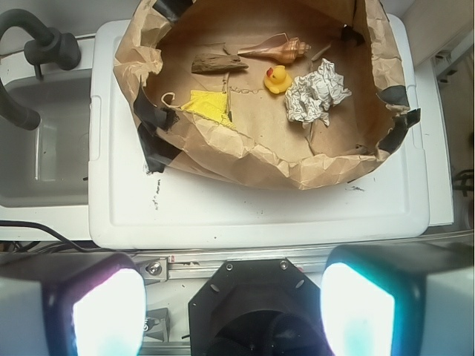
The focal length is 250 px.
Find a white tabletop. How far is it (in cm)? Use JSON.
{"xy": [246, 208], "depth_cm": 28.9}
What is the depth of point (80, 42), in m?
0.315
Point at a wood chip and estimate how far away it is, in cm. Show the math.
Pixel: (217, 64)
Endpoints: (191, 63), (246, 63)
Size in pixels = 246 − 191 = 55 px
True size ≈ 6.6 cm
Depth = focal length × true size ÷ size in pixels = 250 × 6.6 ÷ 55 = 30.0 cm
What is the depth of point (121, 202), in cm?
29.3
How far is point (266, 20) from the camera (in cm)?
29.4
